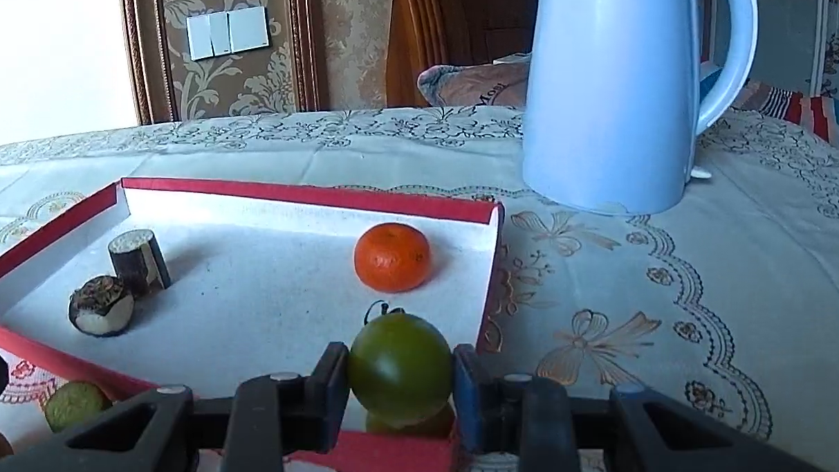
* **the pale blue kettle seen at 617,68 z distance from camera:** 34.7 centimeters
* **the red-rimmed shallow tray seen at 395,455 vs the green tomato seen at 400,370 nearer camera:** the green tomato
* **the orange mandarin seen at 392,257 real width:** 4.4 centimeters
